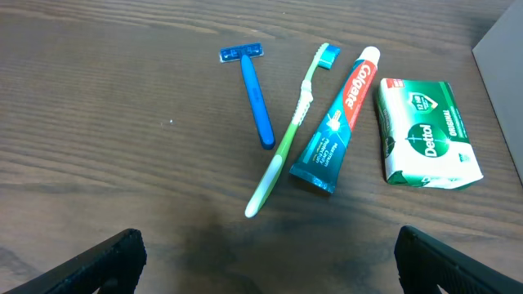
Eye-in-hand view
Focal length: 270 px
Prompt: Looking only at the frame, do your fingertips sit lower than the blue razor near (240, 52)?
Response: yes

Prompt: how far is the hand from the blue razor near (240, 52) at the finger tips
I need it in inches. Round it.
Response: 8

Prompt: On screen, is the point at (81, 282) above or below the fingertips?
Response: below

